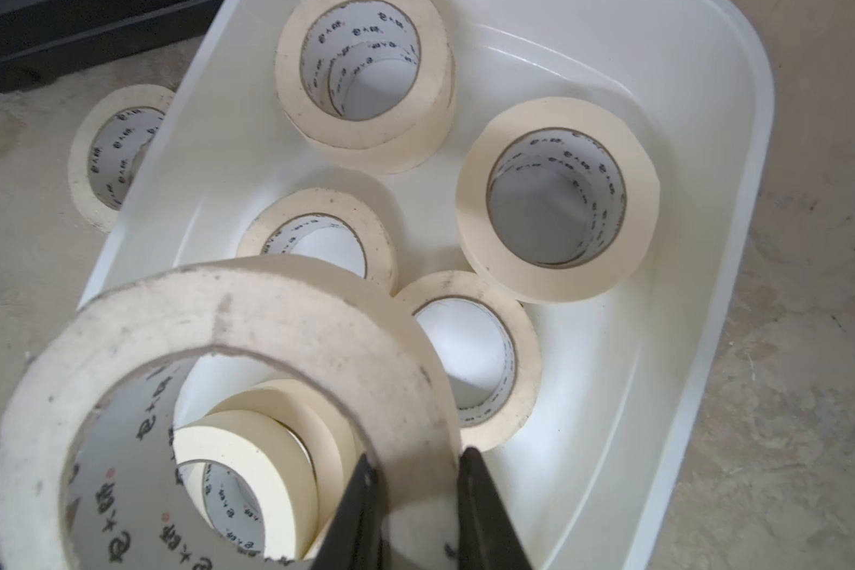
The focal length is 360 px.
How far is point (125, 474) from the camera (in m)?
0.102
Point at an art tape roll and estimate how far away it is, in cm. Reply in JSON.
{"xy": [558, 189], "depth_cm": 28.6}
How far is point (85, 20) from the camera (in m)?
0.288
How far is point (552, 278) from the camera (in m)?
0.209
